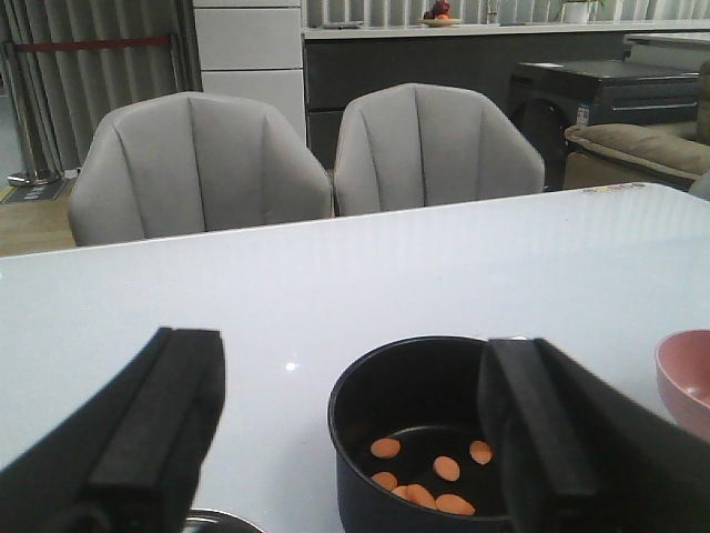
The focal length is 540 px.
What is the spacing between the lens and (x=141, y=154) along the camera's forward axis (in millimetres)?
1028

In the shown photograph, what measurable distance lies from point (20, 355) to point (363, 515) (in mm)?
435

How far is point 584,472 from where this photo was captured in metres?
0.077

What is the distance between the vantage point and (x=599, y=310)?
2.122 ft

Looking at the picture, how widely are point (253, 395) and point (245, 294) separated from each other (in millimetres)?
200

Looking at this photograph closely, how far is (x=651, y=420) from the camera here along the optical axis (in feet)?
0.252

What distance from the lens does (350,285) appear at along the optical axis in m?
0.711

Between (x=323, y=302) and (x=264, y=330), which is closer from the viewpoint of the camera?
(x=264, y=330)

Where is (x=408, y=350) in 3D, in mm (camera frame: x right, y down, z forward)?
(42, 87, 438)

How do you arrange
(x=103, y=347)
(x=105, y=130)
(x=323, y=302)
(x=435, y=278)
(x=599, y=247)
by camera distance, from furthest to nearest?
(x=105, y=130)
(x=599, y=247)
(x=435, y=278)
(x=323, y=302)
(x=103, y=347)

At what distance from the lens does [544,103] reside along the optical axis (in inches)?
86.46

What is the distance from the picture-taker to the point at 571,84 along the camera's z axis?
2052 millimetres

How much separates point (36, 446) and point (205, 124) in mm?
1088

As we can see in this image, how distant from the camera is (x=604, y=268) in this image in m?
0.753

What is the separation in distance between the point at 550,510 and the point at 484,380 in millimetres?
31

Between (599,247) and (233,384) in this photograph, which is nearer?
(233,384)

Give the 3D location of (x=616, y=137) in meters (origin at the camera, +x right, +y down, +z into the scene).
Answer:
(0.846, -0.340, 1.783)

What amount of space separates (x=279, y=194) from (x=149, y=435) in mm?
1032

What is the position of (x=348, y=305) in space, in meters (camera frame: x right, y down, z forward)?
(-0.009, 0.078, 0.666)

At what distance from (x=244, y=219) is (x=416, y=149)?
42.1 centimetres

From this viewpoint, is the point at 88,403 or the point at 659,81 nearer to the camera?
the point at 88,403

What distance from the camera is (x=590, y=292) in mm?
687

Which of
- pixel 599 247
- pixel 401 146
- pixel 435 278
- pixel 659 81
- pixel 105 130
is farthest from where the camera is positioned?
pixel 659 81
